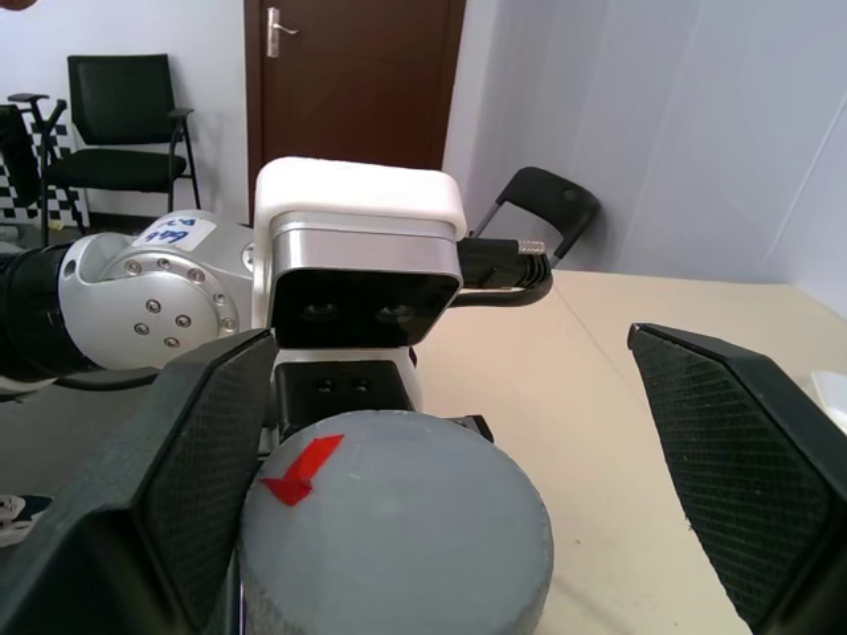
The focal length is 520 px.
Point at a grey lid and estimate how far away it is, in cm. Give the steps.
Location: (418, 535)
Edge pixels: (242, 523), (548, 523)
Size in the image = 548 − 242 = 306 px
Actual size ≈ 4.7 cm
Depth = focal length × actual size / size in the image = 520 × 4.7 / 306 = 8.0 cm
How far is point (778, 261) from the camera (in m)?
0.835
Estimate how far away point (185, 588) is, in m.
0.061
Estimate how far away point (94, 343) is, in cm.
20.4
